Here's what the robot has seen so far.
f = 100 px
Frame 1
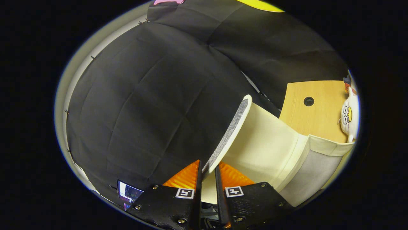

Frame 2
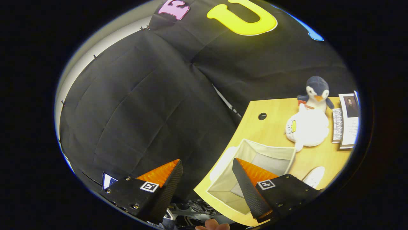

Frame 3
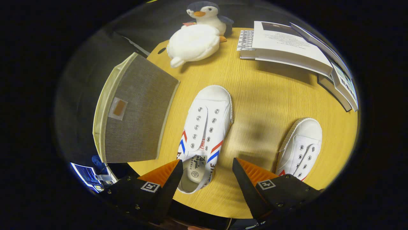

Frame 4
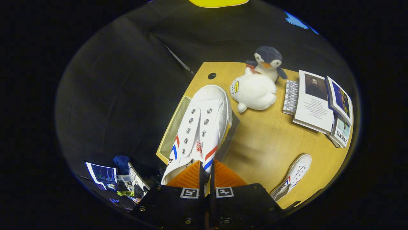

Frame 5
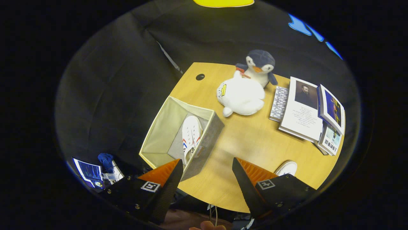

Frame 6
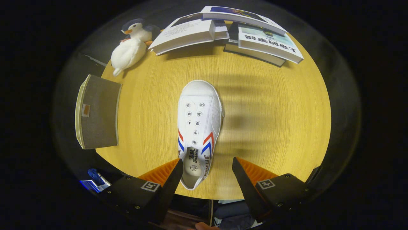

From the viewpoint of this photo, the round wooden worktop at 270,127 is 8.0 inches away.
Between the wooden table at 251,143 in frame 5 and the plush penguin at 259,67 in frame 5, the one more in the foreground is the plush penguin.
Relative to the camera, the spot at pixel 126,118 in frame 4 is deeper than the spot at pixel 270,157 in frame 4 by 13.4 inches.
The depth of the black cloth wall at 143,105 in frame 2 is 25.3 inches.
